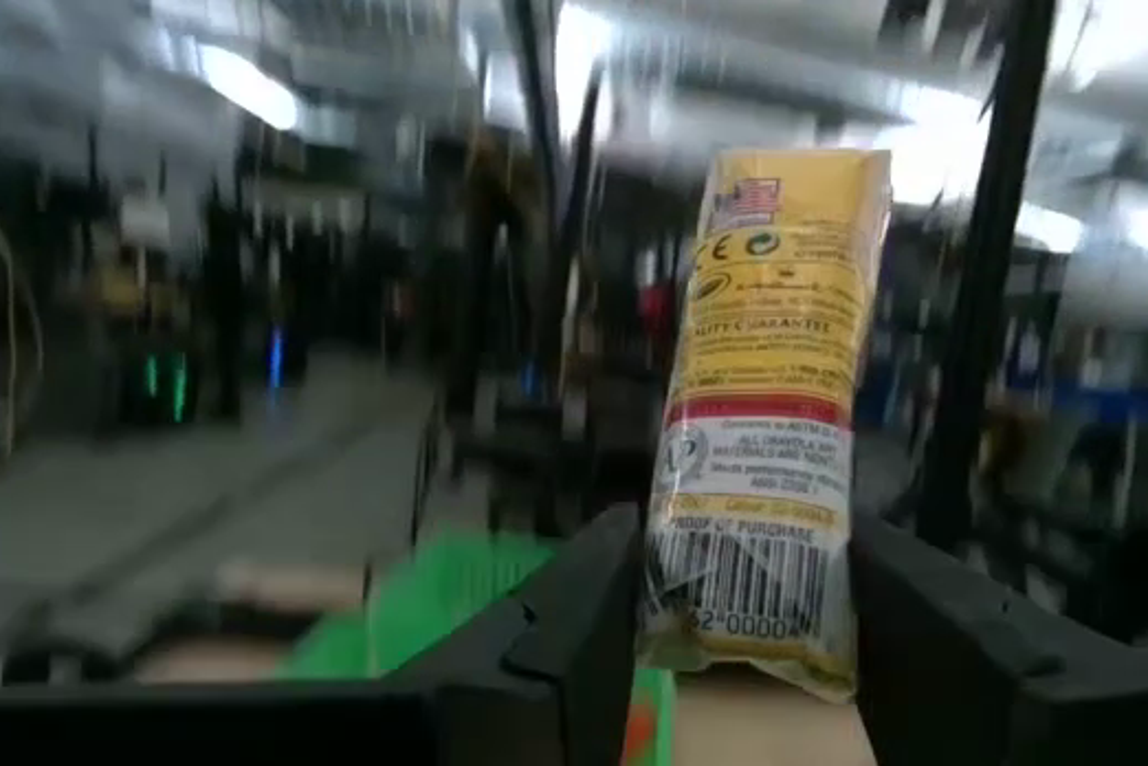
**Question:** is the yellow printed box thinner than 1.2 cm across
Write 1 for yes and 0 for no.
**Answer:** 0

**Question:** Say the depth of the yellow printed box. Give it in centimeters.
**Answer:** 10.0 cm.

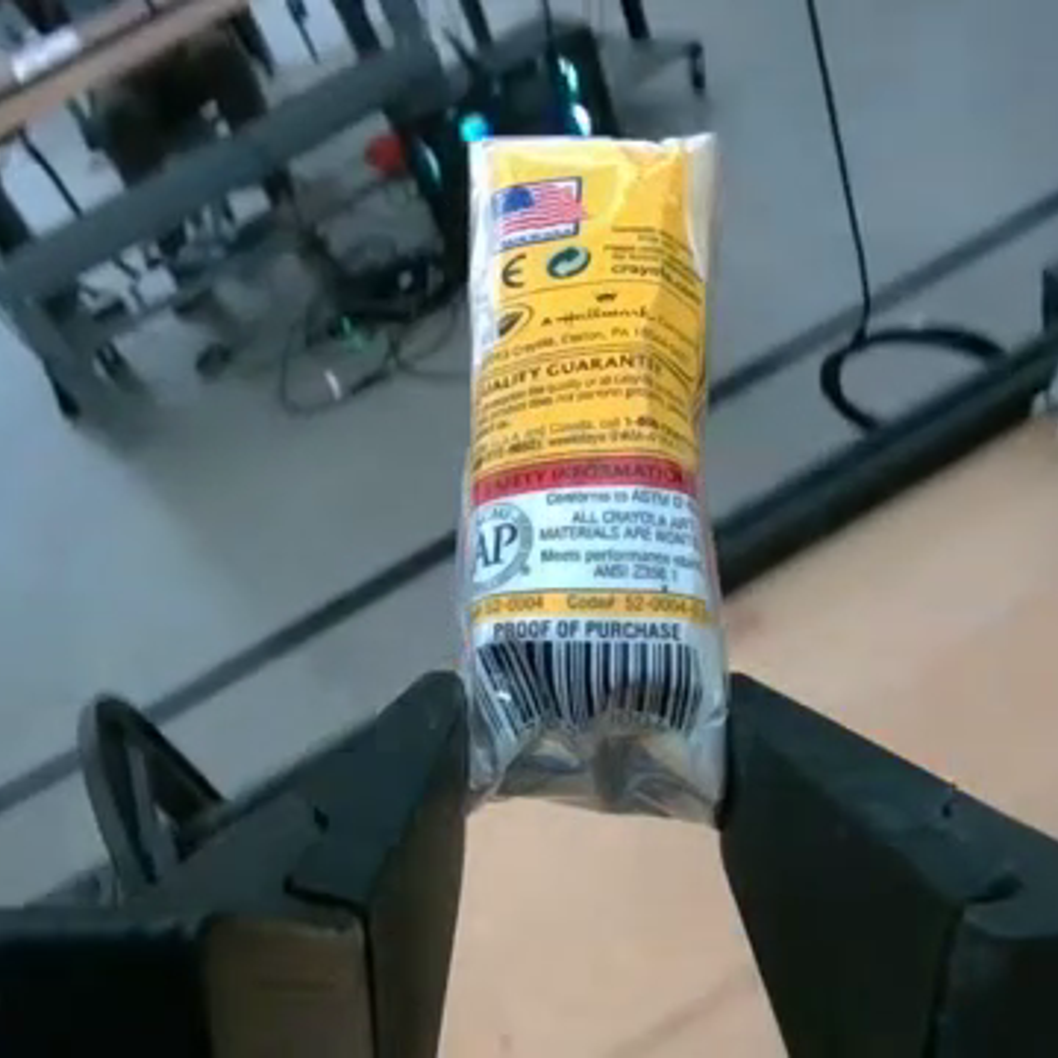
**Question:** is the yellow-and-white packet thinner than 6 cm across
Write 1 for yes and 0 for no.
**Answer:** 1

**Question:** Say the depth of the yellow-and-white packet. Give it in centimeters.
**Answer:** 10.5 cm.

